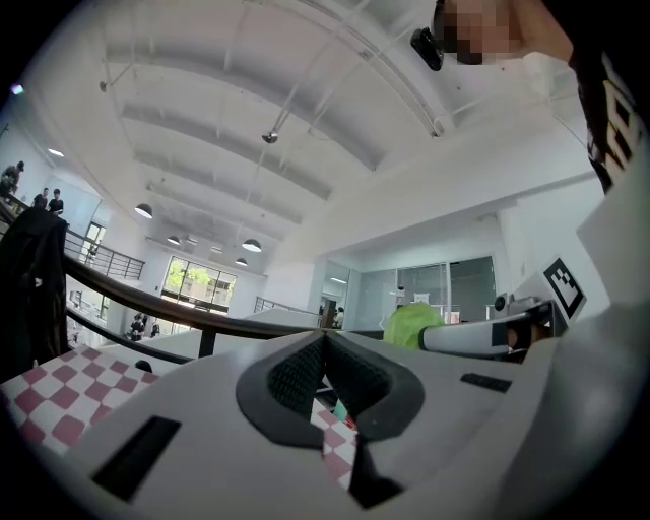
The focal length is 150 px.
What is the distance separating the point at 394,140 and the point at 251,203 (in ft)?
13.051

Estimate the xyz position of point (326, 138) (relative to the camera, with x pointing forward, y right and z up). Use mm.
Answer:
(2171, 26, 2000)

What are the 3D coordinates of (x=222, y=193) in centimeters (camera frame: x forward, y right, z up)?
(380.8, -297.7, 191.0)

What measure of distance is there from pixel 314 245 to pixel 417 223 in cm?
246.7

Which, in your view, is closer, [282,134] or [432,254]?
[282,134]

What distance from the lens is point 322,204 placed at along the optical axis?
4.006 m

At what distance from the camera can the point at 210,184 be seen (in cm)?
354.4

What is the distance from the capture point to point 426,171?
1.701 meters

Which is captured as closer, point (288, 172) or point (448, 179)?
point (448, 179)

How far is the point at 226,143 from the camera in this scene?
8.111 feet

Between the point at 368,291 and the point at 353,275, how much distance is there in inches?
26.75

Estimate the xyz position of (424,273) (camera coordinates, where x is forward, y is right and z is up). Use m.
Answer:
(3.318, 2.384, -0.362)

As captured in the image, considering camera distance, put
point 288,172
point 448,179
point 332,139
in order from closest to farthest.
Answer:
point 448,179 → point 332,139 → point 288,172

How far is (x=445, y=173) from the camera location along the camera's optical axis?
1.457 meters

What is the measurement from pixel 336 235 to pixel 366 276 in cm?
228.4

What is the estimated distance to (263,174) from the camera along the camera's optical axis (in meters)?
3.317

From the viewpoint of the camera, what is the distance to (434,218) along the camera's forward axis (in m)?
1.516

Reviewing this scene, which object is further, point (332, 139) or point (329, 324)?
point (329, 324)

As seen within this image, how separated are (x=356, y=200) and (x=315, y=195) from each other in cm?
130.6

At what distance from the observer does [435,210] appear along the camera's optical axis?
4.947ft

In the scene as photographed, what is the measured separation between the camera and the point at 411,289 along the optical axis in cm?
346.0

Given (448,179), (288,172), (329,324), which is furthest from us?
(288,172)

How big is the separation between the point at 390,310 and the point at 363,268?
1.520 m
